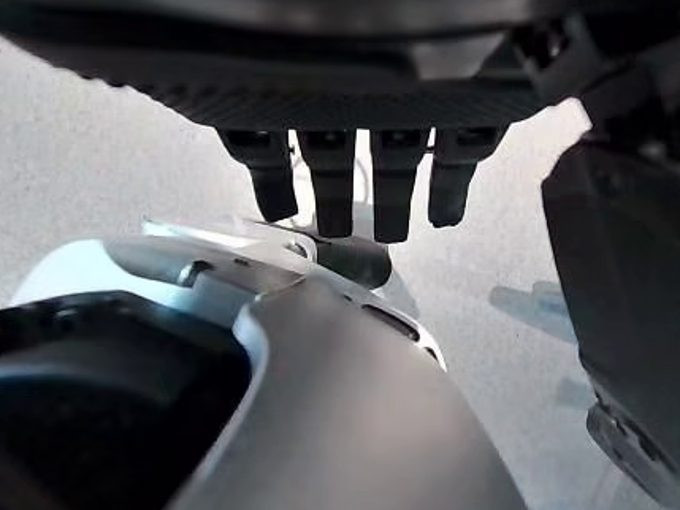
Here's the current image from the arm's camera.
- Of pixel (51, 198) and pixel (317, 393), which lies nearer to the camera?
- Pixel (51, 198) and pixel (317, 393) differ in depth, and the closer of them is pixel (317, 393).
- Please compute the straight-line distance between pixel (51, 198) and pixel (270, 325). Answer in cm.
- Pixel (51, 198) and pixel (270, 325) are 59 centimetres apart.
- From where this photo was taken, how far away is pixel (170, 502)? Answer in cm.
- From the viewpoint of this photo, pixel (170, 502) is 8 centimetres away.
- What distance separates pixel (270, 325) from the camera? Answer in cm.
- Along the camera's viewing axis, pixel (270, 325) is 12 centimetres out.
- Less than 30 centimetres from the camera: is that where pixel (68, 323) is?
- Yes.
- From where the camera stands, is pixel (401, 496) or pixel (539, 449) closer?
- Of pixel (401, 496) and pixel (539, 449), the camera is closer to pixel (401, 496).
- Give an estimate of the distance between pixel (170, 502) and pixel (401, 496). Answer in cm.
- A string stretched from pixel (170, 502) to pixel (401, 496) would measure 4 centimetres.
